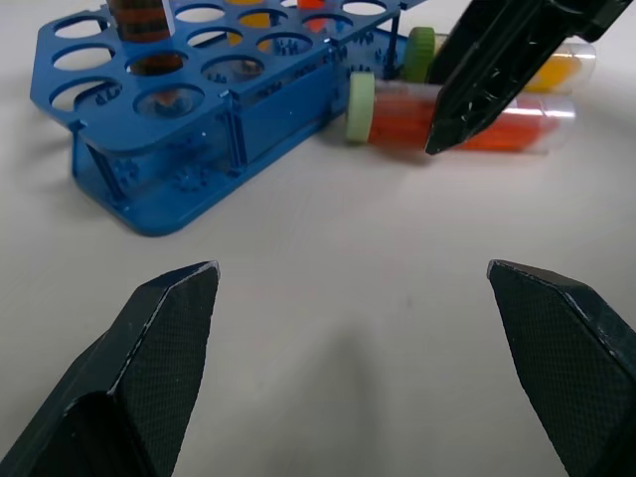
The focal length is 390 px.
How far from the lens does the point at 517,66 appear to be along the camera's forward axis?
0.512ft

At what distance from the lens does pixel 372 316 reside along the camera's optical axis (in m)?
0.145

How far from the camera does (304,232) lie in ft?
0.573

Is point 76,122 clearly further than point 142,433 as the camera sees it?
Yes

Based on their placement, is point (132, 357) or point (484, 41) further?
point (484, 41)

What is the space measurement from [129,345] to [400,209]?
14.4cm

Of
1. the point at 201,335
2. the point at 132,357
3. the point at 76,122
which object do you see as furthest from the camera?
the point at 76,122

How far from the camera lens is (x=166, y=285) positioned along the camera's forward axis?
2.94 inches

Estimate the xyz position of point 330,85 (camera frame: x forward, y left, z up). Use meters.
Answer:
(0.215, -0.007, 0.085)

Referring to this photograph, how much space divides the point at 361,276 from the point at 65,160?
6.52 inches

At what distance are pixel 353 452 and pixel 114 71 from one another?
0.182m

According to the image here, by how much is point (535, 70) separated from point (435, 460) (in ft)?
0.492

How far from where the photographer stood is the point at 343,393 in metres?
0.127

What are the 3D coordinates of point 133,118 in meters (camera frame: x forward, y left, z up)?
(0.150, 0.071, 0.047)

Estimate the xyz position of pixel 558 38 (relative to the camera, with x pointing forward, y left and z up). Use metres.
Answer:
(0.147, -0.091, 0.077)

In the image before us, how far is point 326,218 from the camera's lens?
181 millimetres

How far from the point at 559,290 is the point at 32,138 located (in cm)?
25.6

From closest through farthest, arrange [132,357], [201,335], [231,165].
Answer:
[132,357] < [201,335] < [231,165]

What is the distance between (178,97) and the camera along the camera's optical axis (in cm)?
17.8

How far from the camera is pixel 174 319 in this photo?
74 millimetres

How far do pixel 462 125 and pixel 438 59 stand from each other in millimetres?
63

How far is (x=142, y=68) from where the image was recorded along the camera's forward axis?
19.1 cm
